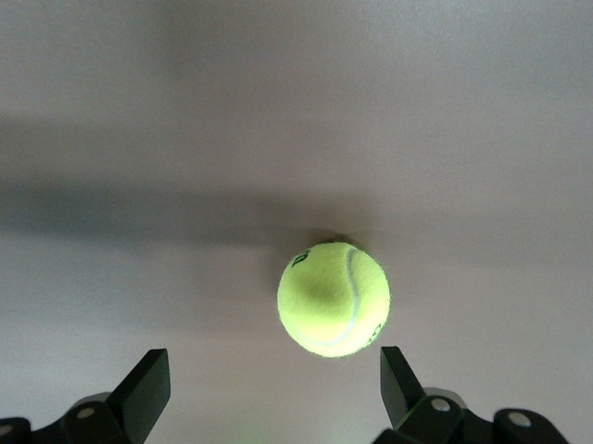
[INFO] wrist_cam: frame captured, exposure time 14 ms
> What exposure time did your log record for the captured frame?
The log recorded an exposure time of 14 ms.
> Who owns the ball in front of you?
I can't tell from the photo.
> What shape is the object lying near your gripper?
Round, like a sphere.
> camera to the tennis ball @ (334,299) distance pls
187 millimetres
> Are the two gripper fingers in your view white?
No, they're black.
